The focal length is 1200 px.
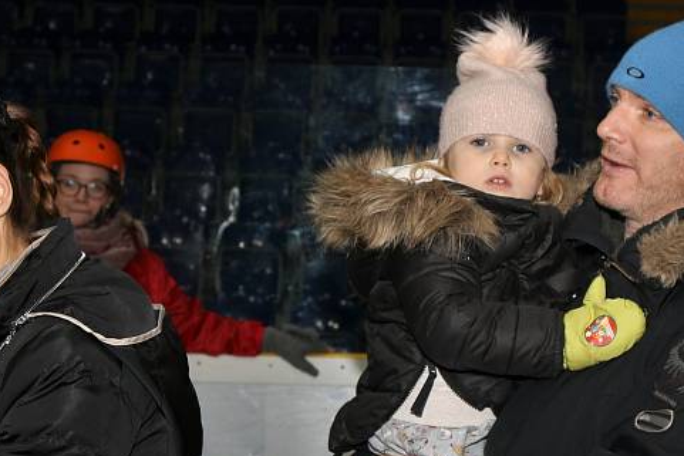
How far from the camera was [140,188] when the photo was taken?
311 inches

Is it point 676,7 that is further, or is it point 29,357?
point 676,7

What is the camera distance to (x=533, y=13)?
32.2ft

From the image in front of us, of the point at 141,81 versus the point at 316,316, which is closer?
the point at 316,316

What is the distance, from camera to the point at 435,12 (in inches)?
393

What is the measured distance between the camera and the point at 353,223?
238cm

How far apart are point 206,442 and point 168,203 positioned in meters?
3.93

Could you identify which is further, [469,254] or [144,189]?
[144,189]

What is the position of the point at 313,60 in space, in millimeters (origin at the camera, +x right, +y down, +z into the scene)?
(-213, -1254, 8981)

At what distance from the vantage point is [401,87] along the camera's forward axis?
8.05 metres

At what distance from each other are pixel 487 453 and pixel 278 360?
229 cm

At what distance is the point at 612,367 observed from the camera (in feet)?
5.82

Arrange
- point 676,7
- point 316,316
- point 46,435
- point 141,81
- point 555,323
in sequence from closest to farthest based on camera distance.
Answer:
1. point 46,435
2. point 555,323
3. point 316,316
4. point 141,81
5. point 676,7

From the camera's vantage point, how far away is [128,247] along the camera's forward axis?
14.7 feet

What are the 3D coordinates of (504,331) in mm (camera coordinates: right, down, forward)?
(275, 176, 2049)

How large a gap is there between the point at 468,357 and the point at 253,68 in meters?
6.92

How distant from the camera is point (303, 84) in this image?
8443 mm

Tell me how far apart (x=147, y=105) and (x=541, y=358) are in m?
6.94

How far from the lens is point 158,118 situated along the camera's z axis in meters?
8.52

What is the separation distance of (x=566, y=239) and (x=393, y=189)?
15.1 inches

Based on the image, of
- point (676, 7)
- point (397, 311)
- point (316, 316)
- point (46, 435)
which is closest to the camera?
point (46, 435)

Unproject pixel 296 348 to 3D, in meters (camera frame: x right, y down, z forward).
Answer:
(-0.16, 0.41, 4.13)

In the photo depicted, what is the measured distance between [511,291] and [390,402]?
1.03 ft
